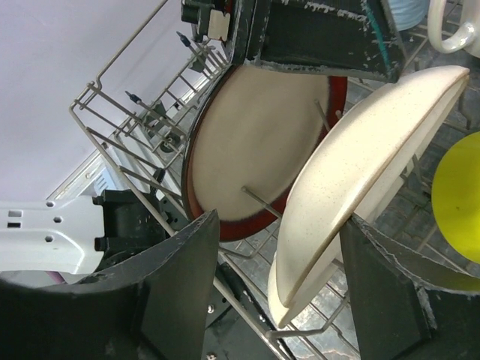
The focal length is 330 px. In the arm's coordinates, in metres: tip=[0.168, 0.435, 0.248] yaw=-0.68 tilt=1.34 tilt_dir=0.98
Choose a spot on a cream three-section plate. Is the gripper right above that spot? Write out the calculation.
Cream three-section plate: at (349, 181)
Going straight down, the gripper lands at: (284, 221)
Offset right in the picture ≈ 0.035 m
Offset up in the picture ≈ 0.008 m
Picture right, in the arm's axes = (cos(yaw), sin(yaw)) = (cos(-0.68), sin(-0.68)) = (0.778, -0.629)
Picture up, in the arm's axes = (-sin(yaw), cos(yaw)) = (0.629, 0.778)
Move = offset right * picture right + offset up * picture up = 0.035 * (0.778, -0.629) + 0.008 * (0.629, 0.778) = (0.032, -0.016) m
New position = tip + move = (0.168, 0.435) + (0.032, -0.016) = (0.200, 0.419) m
Length of the move = sqrt(0.032^2 + (-0.016)^2) = 0.036 m
Lined up (within 0.02 m)? 0.036 >= 0.02, so no
